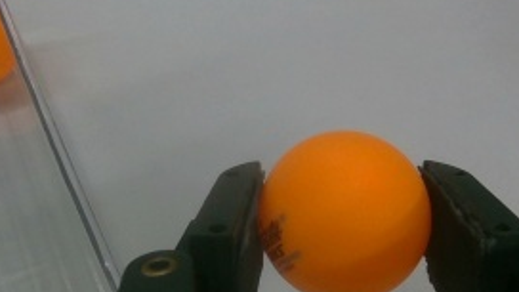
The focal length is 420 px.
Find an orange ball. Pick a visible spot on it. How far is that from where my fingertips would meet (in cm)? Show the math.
Where the fingertips would meet: at (336, 197), depth ≈ 11.4 cm
Orange ball: at (344, 203), depth ≈ 7.0 cm
Ahead = object depth - fingertip depth = 7.0 - 11.4 = -4.4 cm
Right of the fingertips ≈ -0.2 cm
Down from the fingertips ≈ -0.2 cm
Straight-line distance = √(ahead² + right² + down²) = √((-4.4)² + (-0.2)² + (-0.2)²) = 4.4 cm
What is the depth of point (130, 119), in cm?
21.5
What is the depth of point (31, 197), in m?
0.183
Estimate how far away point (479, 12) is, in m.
0.332
